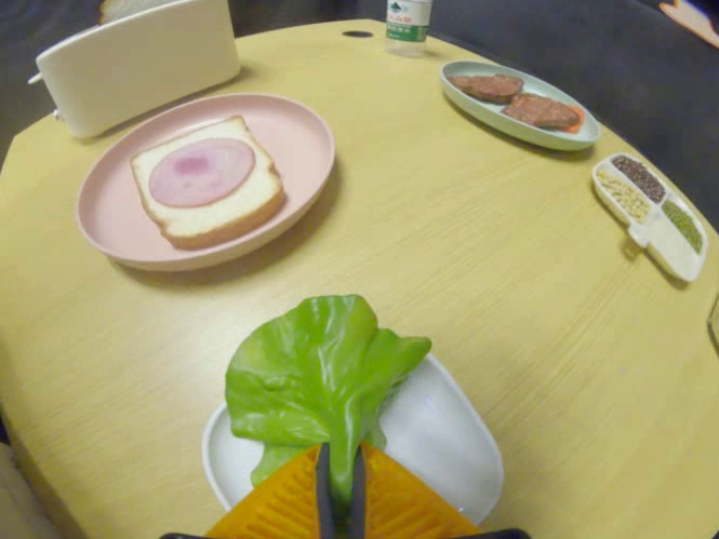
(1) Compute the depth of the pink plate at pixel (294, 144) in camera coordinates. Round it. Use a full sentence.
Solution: In this image, the depth of the pink plate at pixel (294, 144) is roughly 0.28 m.
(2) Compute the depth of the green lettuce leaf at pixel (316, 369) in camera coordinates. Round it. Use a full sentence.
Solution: In this image, the depth of the green lettuce leaf at pixel (316, 369) is roughly 0.15 m.
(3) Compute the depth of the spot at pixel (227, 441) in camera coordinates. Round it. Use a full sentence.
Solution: In this image, the depth of the spot at pixel (227, 441) is roughly 0.16 m.
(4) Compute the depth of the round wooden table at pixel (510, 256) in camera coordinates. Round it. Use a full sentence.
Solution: In this image, the depth of the round wooden table at pixel (510, 256) is roughly 0.25 m.
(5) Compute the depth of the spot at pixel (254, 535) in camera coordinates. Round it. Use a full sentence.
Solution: In this image, the depth of the spot at pixel (254, 535) is roughly 0.07 m.
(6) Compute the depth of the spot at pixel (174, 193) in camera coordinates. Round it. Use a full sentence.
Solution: In this image, the depth of the spot at pixel (174, 193) is roughly 0.23 m.
